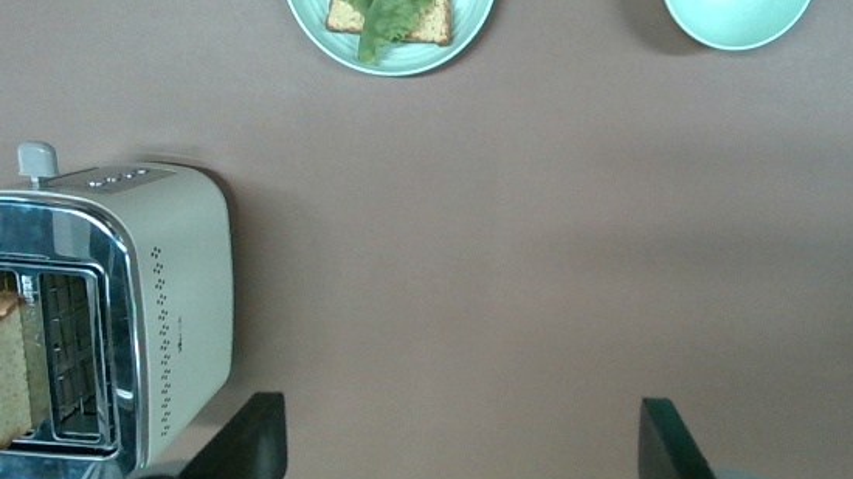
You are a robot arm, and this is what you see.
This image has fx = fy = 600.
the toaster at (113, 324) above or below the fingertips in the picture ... above
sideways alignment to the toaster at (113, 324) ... 285 millimeters to the left
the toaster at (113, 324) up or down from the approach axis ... down
